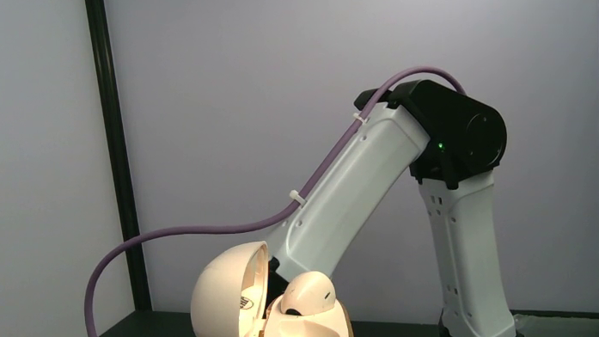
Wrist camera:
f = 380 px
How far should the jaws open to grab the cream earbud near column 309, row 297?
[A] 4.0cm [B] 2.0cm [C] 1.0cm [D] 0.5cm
A

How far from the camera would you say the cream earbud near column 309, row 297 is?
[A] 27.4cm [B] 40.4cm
A

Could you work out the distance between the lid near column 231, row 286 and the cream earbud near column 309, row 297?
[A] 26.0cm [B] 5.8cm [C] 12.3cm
B

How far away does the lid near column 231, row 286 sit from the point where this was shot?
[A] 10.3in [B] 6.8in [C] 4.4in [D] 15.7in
A

